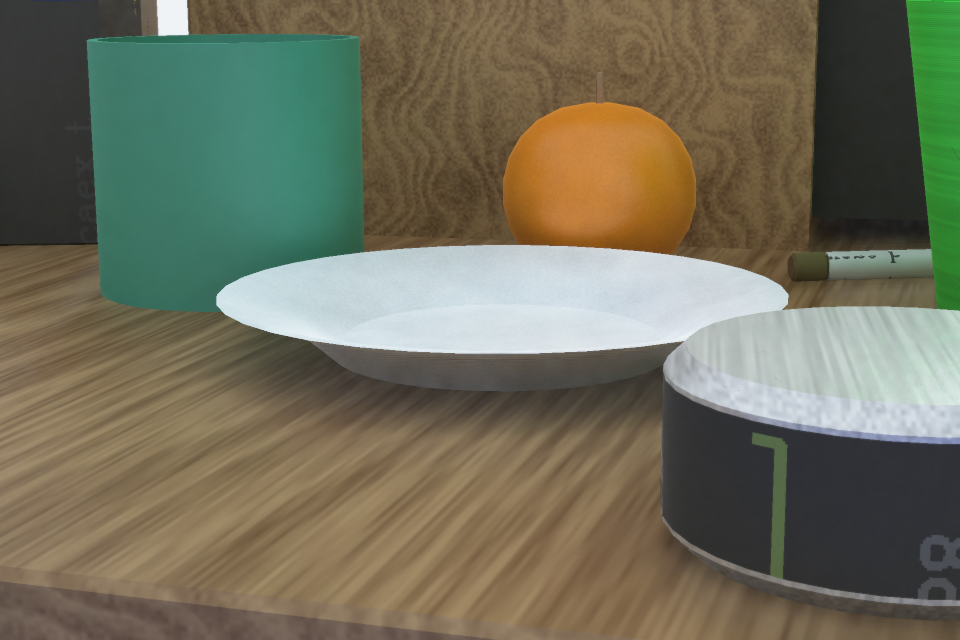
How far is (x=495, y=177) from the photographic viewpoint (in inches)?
24.70

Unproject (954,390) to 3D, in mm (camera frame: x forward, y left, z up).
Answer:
(257, -75, -11)

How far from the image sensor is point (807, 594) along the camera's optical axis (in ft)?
0.849

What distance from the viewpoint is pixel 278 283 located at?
1.522 ft

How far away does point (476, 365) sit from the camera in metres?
0.388

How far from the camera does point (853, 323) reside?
30.7 centimetres

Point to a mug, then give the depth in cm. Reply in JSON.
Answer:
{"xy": [221, 160], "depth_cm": 48.8}

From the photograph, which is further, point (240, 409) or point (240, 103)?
point (240, 103)

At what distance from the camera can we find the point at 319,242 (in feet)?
1.664

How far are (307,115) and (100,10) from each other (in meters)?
0.156

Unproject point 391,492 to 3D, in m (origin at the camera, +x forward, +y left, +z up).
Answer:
(0.321, 0.018, -0.034)

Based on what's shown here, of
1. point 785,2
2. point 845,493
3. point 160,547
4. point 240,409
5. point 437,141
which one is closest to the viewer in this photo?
point 845,493

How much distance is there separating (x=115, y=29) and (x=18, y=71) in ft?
0.157

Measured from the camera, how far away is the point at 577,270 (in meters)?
0.496

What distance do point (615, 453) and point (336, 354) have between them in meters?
0.094

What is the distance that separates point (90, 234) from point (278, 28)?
0.109 metres

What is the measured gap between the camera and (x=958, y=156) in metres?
0.443

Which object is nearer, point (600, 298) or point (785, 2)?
point (600, 298)
